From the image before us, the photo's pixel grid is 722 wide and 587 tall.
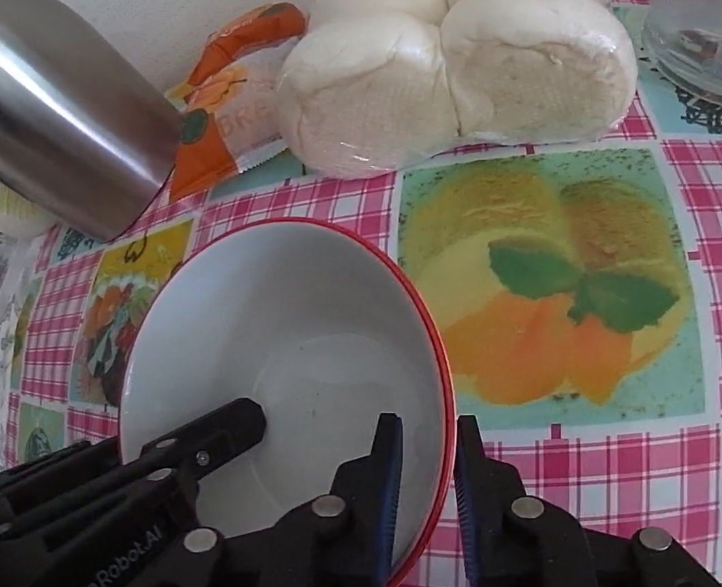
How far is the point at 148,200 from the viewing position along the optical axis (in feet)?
0.910

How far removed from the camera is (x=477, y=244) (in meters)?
0.157

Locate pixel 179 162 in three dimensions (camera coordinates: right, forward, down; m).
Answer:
(-0.105, 0.216, -0.074)

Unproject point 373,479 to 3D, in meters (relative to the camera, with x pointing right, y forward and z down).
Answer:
(0.002, 0.088, 0.042)

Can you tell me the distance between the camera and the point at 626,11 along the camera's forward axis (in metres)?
0.177

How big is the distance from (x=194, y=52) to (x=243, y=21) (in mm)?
136

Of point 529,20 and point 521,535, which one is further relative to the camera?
point 529,20

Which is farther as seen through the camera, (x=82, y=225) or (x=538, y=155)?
(x=82, y=225)

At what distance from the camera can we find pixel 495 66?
124mm

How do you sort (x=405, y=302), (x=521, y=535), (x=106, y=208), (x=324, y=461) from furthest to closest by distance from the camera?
(x=106, y=208)
(x=324, y=461)
(x=405, y=302)
(x=521, y=535)

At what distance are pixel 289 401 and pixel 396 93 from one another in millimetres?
124

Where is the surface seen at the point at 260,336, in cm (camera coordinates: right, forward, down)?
(-4.0, 16.1, 1.6)

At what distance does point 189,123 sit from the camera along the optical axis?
8.26 inches

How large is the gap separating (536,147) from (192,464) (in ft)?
0.597

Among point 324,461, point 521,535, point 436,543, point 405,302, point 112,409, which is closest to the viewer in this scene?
point 521,535

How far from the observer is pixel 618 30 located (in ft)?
0.342

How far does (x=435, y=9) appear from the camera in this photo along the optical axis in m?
0.141

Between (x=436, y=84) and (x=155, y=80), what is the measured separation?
36.7 centimetres

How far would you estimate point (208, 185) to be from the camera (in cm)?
22.1

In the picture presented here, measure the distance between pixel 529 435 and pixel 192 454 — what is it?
0.370ft

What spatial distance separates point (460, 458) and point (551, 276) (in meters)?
0.082

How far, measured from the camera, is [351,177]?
0.619 feet

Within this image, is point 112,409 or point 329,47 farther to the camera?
point 112,409
